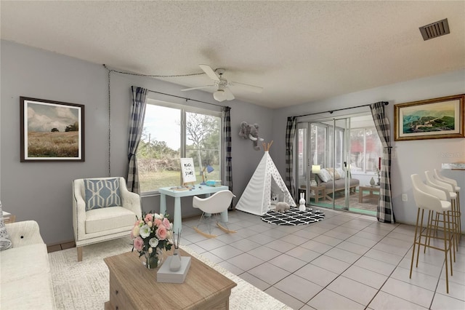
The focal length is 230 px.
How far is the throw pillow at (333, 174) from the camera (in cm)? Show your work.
Opposite edges: (330, 167), (338, 179)
True size ≈ 33.2 cm
Apparent size = sqrt((338 - 330)^2 + (179 - 167)^2) = 14 px
Distance from the camera = focal length * true size / apparent size = 230 * 33.2 / 14 = 545.4 cm
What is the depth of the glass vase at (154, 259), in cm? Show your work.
Opposite edges: (153, 248), (153, 268)
True size ≈ 14.2 cm
Apparent size = 268 - 248 = 20 px
Distance from the camera = focal length * true size / apparent size = 230 * 14.2 / 20 = 163.3 cm
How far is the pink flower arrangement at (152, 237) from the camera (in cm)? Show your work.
Opposite edges: (151, 212), (151, 255)
True size ≈ 29.0 cm
Apparent size = 255 - 212 = 43 px
Distance from the camera = focal length * true size / apparent size = 230 * 29.0 / 43 = 155.1 cm
